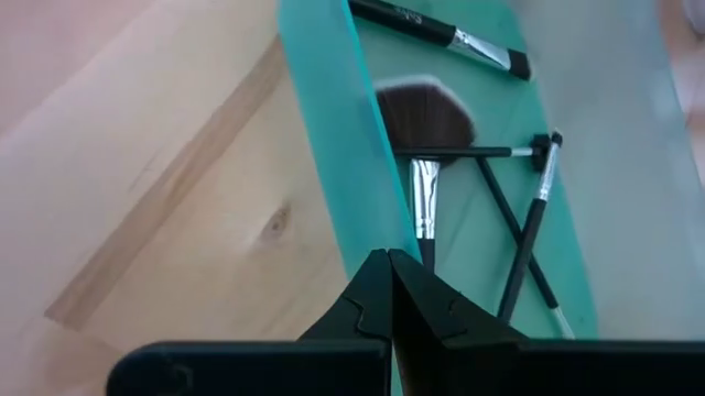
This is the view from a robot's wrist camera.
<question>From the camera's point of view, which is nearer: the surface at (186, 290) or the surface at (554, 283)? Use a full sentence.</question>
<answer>Weighing the surface at (186, 290) against the surface at (554, 283) for camera distance, the nearer is the surface at (186, 290).</answer>
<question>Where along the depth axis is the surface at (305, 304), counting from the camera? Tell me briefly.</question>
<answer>The camera depth at the surface at (305, 304) is 16 cm.</answer>
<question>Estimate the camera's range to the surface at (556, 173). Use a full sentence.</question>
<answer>The surface at (556, 173) appears at a camera distance of 24 cm.</answer>
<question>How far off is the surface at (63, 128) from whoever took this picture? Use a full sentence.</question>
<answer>The surface at (63, 128) appears at a camera distance of 13 cm.</answer>
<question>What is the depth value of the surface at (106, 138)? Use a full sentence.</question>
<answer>Measured from the camera, the surface at (106, 138) is 13 cm away.</answer>
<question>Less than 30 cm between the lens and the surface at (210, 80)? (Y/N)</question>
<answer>Y</answer>
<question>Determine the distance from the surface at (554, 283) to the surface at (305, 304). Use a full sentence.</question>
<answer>The Euclidean distance from the surface at (554, 283) to the surface at (305, 304) measures 17 cm.</answer>
